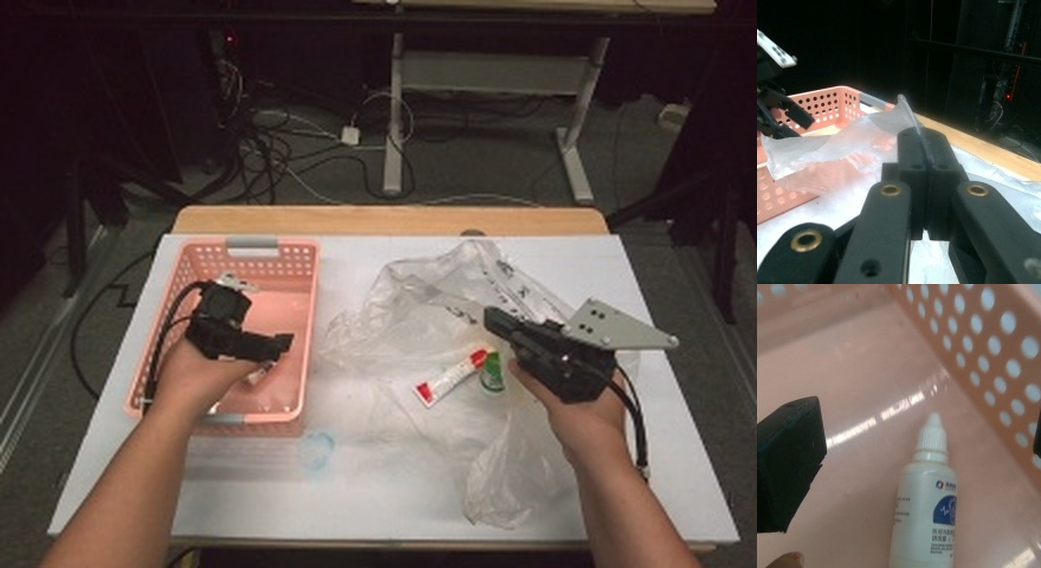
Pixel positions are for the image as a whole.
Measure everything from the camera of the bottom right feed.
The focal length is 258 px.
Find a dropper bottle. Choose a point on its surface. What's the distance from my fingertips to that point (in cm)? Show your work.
Where the fingertips would meet: at (928, 415), depth ≈ 10.8 cm
Dropper bottle: at (930, 502), depth ≈ 12.2 cm
Forward = object depth − fingertip depth = 12.2 − 10.8 = 1.4 cm
Right of the fingertips ≈ 0.2 cm
Down from the fingertips ≈ 4.1 cm
Total distance = √(forward² + right² + down²) = √(1.4² + 0.2² + 4.1²) = 4.3 cm
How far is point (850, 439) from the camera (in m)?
0.16
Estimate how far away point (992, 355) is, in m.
0.13
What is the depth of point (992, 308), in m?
0.12
